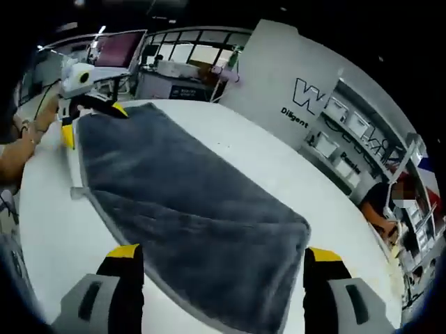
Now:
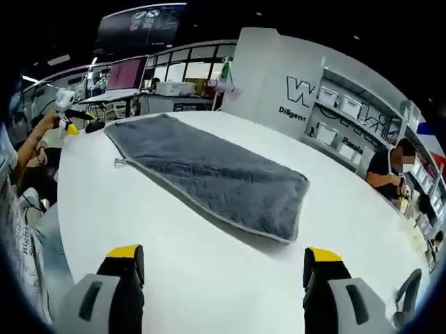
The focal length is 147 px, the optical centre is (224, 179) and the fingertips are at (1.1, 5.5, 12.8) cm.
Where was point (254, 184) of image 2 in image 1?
[247, 248]
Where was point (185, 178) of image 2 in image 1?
[152, 240]
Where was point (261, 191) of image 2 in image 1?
[255, 259]
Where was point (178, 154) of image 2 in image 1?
[150, 186]
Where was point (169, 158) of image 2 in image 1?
[137, 201]
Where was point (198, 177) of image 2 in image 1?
[172, 240]
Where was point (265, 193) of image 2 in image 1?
[260, 263]
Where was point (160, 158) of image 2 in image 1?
[125, 199]
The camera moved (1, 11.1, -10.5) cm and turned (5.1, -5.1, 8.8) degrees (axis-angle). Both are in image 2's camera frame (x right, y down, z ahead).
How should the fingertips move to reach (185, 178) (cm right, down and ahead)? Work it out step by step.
Same point in image 1: (152, 240)
Lens distortion: too large to triangulate
Depth ≈ 27.0 cm
Right of the camera ≈ -7.4 cm
Down from the camera ≈ -0.1 cm
From the fingertips = (right, down, depth) - fingertips = (-7.4, -0.1, 27.0) - (1.1, 5.5, 12.8) = (-8.5, -5.6, 14.2) cm
Between the fingers? no
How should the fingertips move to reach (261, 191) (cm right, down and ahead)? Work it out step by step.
Same point in image 1: (255, 259)
Lens distortion: too large to triangulate
Depth ≈ 29.3 cm
Right of the camera ≈ 7.6 cm
Down from the camera ≈ 2.4 cm
From the fingertips = (right, down, depth) - fingertips = (7.6, 2.4, 29.3) - (1.1, 5.5, 12.8) = (6.5, -3.1, 16.5) cm
Between the fingers? no
